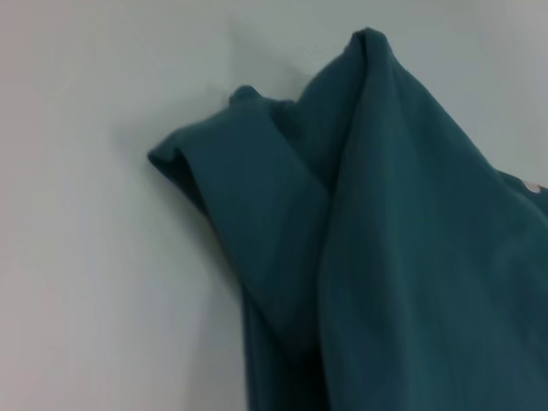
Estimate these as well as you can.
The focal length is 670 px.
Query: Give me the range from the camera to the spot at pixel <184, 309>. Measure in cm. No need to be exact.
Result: 23
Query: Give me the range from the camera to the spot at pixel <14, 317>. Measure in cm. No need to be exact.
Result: 19
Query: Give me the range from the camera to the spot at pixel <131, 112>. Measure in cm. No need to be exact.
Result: 27
